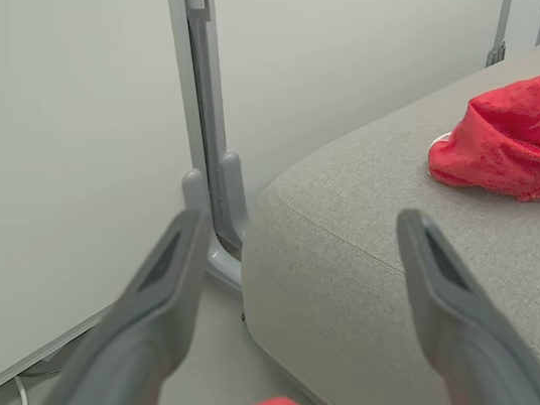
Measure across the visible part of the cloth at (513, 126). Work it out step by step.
True size ≈ 11.2 cm
Endpoints: (507, 85), (525, 200)
Size in pixels = √((525 − 507)² + (200 − 85)²) = 116 px
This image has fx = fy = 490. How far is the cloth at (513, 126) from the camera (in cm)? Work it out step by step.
Distance from the camera = focal length × true size ÷ size in pixels = 490 × 11.2 ÷ 116 = 47.3 cm
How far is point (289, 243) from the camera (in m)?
0.537
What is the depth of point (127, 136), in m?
0.685
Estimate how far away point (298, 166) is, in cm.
61.8
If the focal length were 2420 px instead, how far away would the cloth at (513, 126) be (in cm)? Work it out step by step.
Distance from the camera = focal length × true size ÷ size in pixels = 2420 × 11.2 ÷ 116 = 233.7 cm
